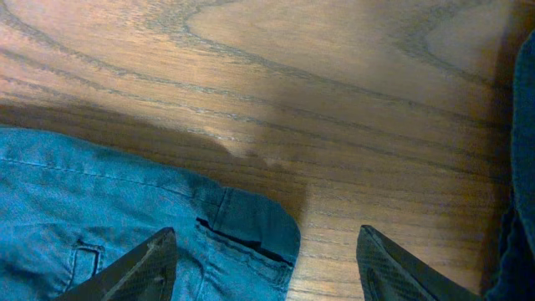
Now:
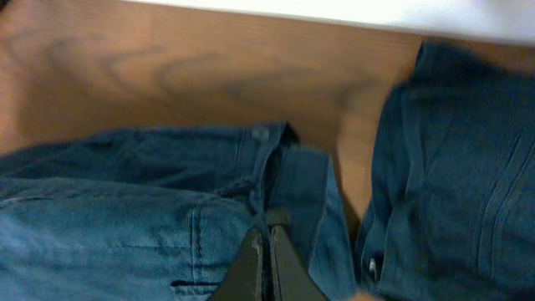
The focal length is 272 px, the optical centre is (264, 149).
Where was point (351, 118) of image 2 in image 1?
[441, 78]
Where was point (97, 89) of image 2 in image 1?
out of view
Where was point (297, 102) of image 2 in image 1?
[326, 45]
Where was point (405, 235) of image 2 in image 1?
out of view
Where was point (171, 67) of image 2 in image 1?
out of view
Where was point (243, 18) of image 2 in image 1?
out of view
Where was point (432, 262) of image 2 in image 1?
out of view
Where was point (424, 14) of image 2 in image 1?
out of view
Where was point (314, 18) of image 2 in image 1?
out of view
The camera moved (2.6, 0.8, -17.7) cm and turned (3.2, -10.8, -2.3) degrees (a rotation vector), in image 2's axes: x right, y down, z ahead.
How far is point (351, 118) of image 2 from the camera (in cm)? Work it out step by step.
Match in image 1: (441, 78)
Lens distortion: small
Without the rotation = (441, 78) rotated by (-3.2, 10.8, 2.3) degrees = (525, 93)
Disparity in x = 525 - 351 = 174 px
Pixels from centre = 525 - 264 = 261 px
Depth = (focal length * move right - pixels from centre * move ahead) / disparity = (272 * 2.6 - 261 * (-17.7)) / 174 = (707.2 - (-4619.7)) / 174 = 5326.9 / 174 = 30.6 cm
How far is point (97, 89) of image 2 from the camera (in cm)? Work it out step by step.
Match in image 1: out of view, so can't triangulate
Depth ~ 38.3 cm
